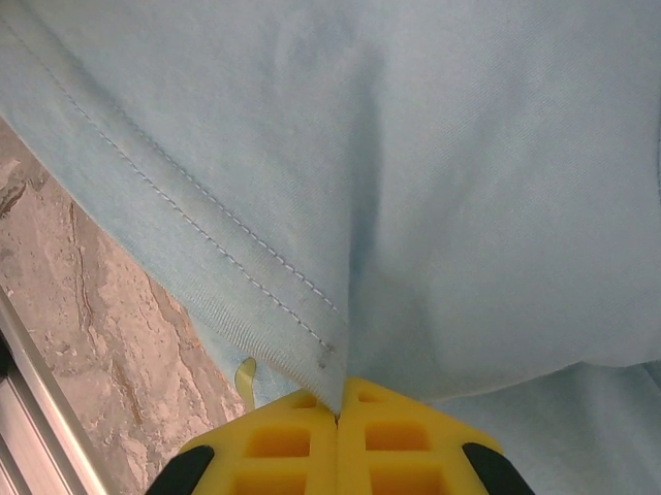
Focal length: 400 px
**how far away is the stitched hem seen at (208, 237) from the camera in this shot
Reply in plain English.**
8.7 centimetres, roughly.

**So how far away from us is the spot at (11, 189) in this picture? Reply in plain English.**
Close to 18.6 centimetres.

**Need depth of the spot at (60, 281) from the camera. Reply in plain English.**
Maybe 17.8 centimetres.

